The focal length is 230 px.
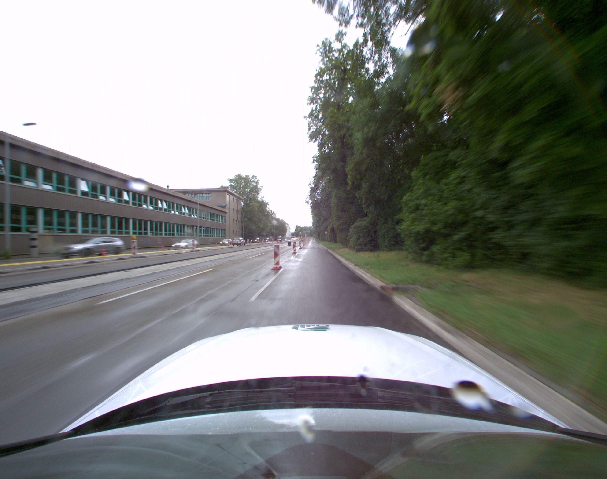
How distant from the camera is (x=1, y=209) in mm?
19321

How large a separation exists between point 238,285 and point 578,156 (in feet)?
26.1

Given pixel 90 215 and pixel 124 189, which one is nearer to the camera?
pixel 90 215

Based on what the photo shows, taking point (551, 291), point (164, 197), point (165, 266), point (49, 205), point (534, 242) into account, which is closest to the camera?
point (551, 291)

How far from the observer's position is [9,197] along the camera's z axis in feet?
65.1

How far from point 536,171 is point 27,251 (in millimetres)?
34820

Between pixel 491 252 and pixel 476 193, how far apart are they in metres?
2.22

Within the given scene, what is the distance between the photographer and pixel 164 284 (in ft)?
22.9

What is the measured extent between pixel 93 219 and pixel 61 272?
2782 cm

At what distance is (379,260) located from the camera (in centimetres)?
1148

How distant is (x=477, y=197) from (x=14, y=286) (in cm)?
1521

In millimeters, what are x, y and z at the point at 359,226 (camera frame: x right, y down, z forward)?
(4647, -975, 20260)

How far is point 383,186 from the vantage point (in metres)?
16.8

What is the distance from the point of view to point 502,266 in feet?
23.9

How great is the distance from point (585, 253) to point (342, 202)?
21.7 m

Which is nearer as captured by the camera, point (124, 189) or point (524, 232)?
point (524, 232)

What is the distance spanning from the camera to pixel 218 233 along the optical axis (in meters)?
64.0

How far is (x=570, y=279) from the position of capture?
5037 mm

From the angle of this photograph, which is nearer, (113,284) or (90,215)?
(113,284)

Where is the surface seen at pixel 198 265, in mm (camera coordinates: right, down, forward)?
(-5922, 1459, 12310)

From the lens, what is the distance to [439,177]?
11534 mm

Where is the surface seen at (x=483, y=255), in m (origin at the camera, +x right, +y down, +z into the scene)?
(6.45, 0.61, 8.34)

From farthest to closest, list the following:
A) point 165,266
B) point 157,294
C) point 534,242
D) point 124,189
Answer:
point 124,189 → point 165,266 → point 157,294 → point 534,242
